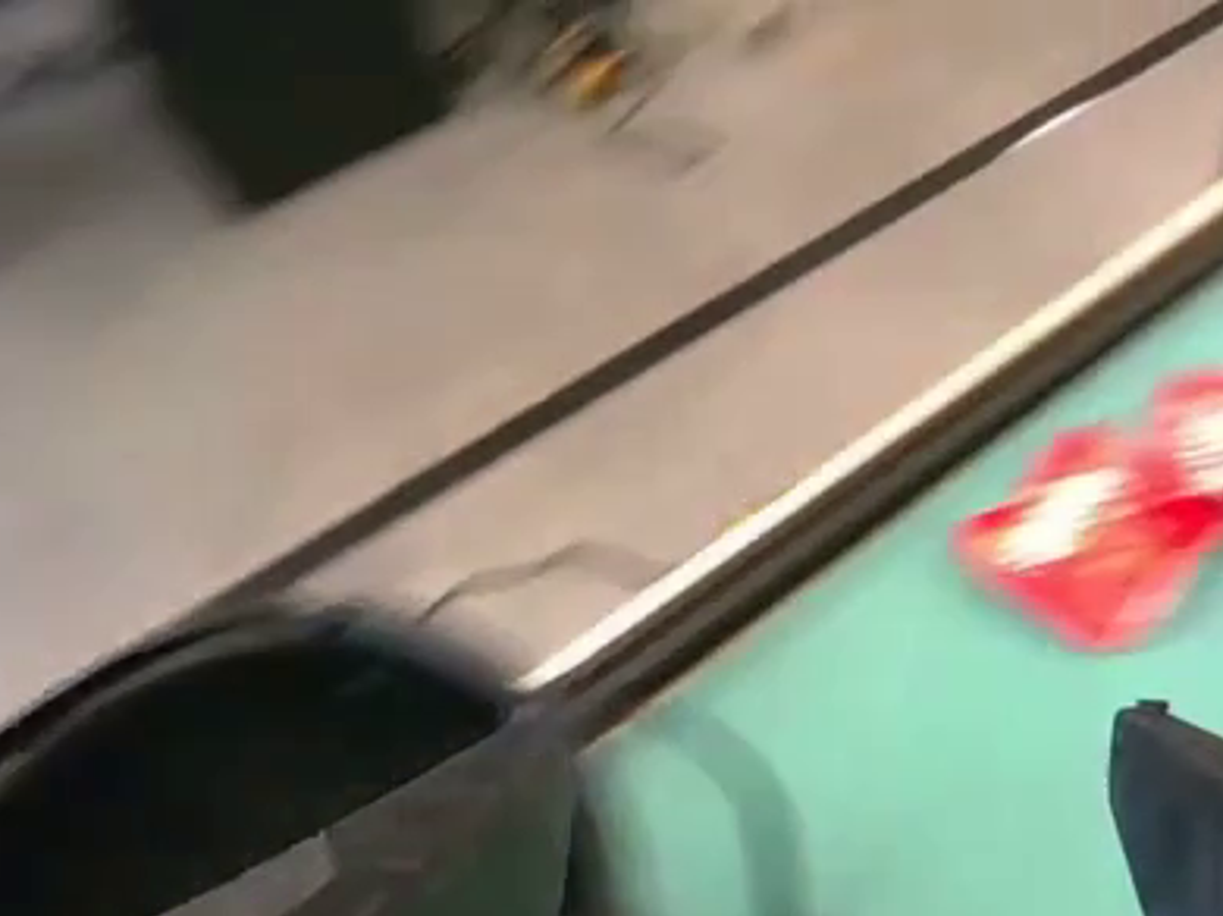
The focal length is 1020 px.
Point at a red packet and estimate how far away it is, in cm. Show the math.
Location: (1092, 547)
Edges: (1022, 486), (1178, 598)
Size in pixels = sqrt((1178 - 1022)^2 + (598 - 486)^2) = 192 px
True size ≈ 7.1 cm
Depth = focal length * true size / size in pixels = 1020 * 7.1 / 192 = 37.7 cm
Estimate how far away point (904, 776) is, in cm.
33.9
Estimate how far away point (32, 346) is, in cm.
212.1
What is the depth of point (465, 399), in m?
1.832
